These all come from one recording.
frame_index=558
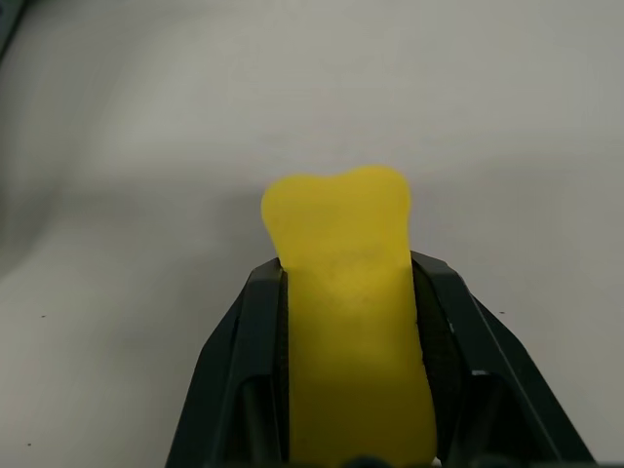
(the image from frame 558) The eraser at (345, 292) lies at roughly 3.3 inches from the camera.
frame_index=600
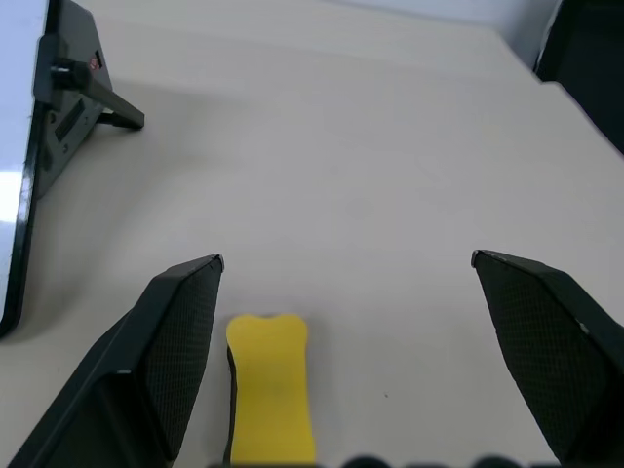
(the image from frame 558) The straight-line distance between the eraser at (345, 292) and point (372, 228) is 0.7 inches.
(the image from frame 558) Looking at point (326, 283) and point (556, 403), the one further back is point (326, 283).
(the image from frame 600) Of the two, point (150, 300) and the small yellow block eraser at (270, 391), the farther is the small yellow block eraser at (270, 391).
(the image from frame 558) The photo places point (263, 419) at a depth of 2.5 inches.
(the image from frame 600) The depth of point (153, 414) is 2.4 inches.
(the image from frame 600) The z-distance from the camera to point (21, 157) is 6.7 inches.
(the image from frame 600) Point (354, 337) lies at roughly 7.4 inches from the camera.
